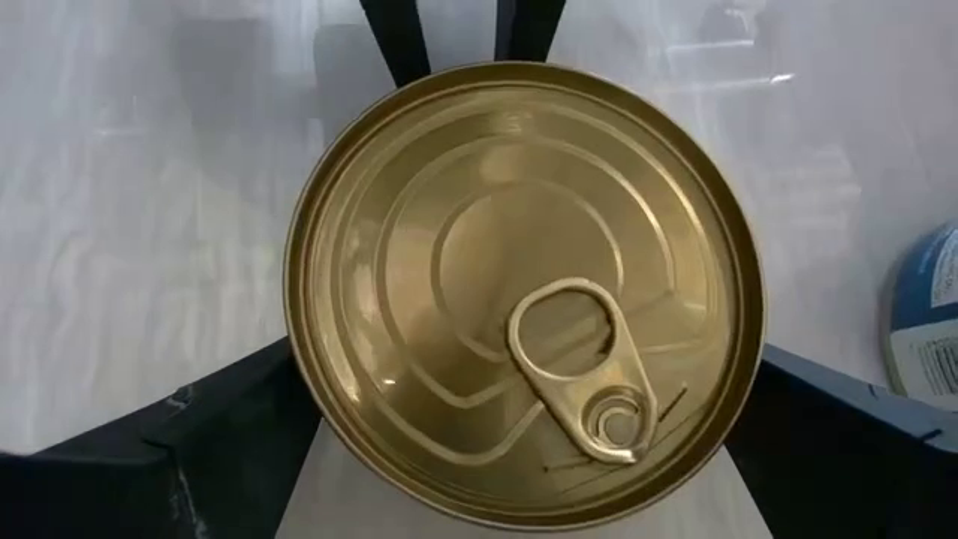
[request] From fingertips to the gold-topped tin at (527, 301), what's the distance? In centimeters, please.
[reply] 4
